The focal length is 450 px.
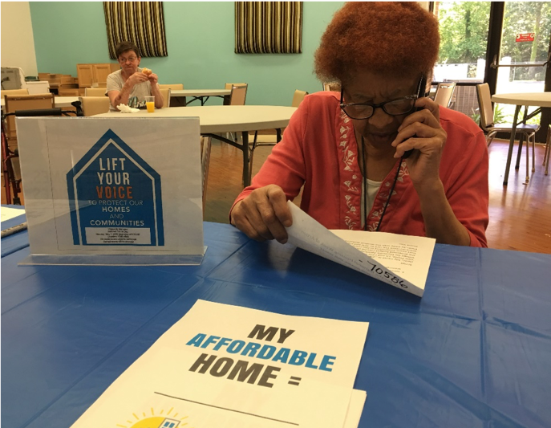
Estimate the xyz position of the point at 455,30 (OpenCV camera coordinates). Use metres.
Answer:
(2.78, -2.83, 6.96)

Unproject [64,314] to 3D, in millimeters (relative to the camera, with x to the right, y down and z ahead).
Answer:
(-304, 145, 649)

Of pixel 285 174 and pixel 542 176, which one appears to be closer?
pixel 285 174

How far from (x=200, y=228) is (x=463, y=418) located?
21.8 inches

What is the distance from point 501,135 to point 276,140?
451cm

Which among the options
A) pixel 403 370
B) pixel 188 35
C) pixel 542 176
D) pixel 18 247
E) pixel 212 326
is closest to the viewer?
pixel 403 370

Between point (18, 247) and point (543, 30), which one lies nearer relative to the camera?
point (18, 247)

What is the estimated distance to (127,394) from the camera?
0.47 metres

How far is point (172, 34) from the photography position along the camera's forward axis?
7863 mm

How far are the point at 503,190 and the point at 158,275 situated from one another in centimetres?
386

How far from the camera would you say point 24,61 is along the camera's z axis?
332 inches

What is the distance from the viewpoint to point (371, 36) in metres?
0.97

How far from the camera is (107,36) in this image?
8.12 m

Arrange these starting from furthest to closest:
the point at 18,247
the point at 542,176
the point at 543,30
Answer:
the point at 543,30, the point at 542,176, the point at 18,247

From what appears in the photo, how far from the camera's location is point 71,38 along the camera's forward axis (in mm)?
8398

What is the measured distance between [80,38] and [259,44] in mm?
3457

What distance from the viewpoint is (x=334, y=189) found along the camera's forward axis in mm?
1257

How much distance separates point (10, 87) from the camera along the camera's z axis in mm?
6457

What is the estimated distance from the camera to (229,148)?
6352mm

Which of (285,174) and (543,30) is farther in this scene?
(543,30)

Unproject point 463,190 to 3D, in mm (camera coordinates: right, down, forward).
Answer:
(468, -58, 1121)

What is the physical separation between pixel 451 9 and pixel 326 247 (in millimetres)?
7514

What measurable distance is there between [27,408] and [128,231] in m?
0.43
